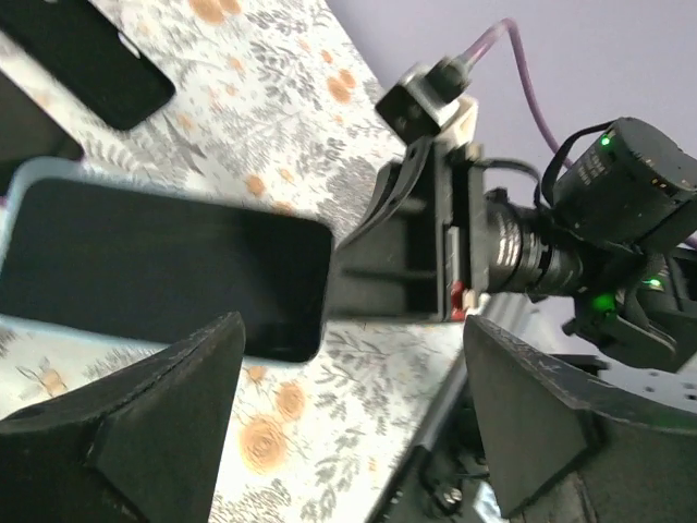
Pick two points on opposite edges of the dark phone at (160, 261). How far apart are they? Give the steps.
Actual size: about 7.3 cm
Endpoints: (145, 347), (173, 188)
Size in the image = sqrt((173 - 145)^2 + (347 - 188)^2) = 161 px
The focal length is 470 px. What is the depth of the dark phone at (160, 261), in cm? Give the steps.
Depth = focal length * actual size / size in the image = 470 * 7.3 / 161 = 21.3 cm
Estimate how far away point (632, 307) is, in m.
0.283
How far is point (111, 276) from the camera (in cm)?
20.6
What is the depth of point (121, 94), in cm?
36.6
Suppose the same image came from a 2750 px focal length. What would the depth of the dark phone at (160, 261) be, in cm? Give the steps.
Depth = focal length * actual size / size in the image = 2750 * 7.3 / 161 = 124.7 cm
